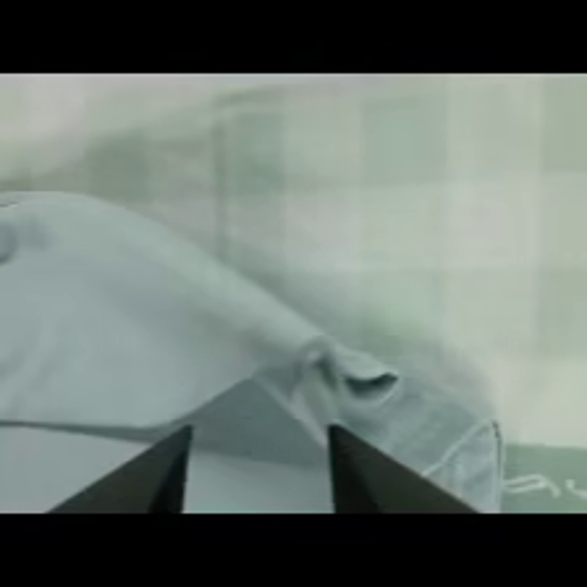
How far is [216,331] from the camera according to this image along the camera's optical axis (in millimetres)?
340

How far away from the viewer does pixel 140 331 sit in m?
0.353

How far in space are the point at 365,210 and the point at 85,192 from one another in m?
0.167

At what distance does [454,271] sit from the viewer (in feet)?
0.953

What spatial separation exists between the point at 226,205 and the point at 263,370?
0.093 metres

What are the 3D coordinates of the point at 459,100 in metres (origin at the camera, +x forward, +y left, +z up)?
(0.278, -0.095, 0.104)

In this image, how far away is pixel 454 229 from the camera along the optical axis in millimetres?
288

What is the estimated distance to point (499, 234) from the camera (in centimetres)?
28.1

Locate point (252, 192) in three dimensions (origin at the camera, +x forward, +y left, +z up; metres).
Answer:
(0.321, 0.001, 0.071)

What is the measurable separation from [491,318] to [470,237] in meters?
0.040

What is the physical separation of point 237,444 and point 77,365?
11.1 centimetres

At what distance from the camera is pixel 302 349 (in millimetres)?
326

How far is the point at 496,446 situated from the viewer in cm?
29.8

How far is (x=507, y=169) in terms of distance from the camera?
0.277 m

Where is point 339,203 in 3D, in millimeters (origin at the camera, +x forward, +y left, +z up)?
(305, -43, 63)

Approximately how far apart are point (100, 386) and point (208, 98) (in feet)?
0.588

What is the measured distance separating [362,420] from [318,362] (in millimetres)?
39

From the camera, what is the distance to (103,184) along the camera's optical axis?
1.155ft
